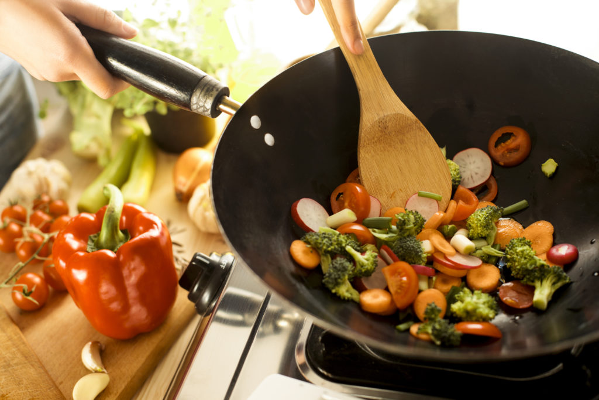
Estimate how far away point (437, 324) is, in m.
0.556
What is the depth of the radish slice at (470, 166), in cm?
68.1
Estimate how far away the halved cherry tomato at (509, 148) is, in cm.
67.6
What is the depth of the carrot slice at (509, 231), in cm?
65.1
